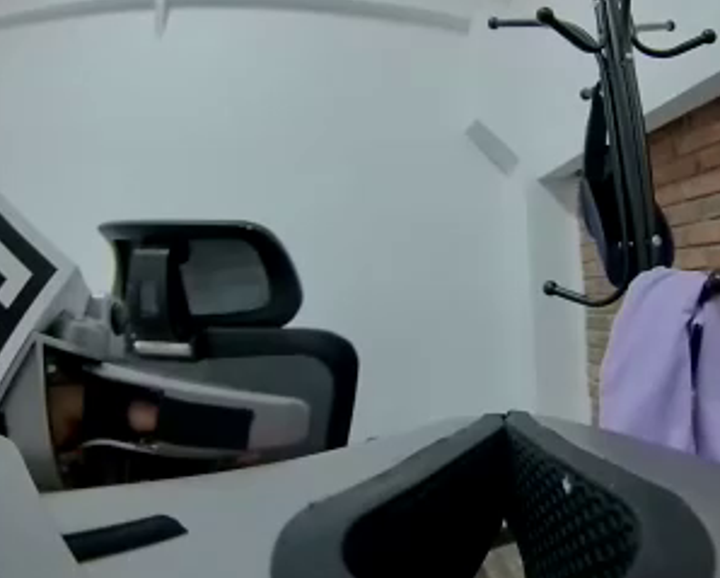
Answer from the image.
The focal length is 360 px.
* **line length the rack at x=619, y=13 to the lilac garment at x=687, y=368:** 445 millimetres.
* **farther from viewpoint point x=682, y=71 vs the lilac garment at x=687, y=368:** Point x=682, y=71.
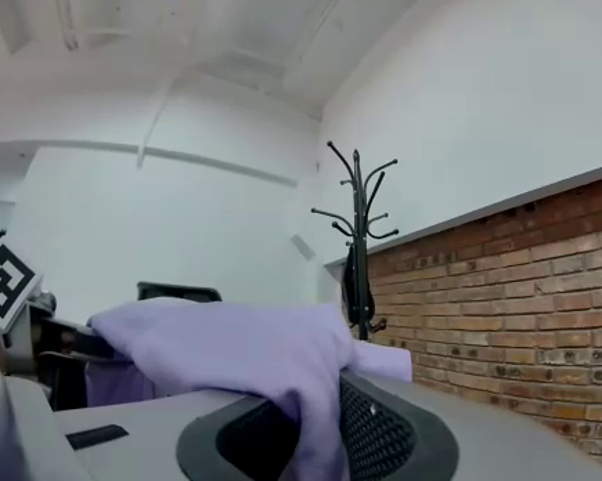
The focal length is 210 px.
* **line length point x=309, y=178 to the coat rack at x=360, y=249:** 1235 millimetres.
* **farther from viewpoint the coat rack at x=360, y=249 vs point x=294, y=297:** Point x=294, y=297.
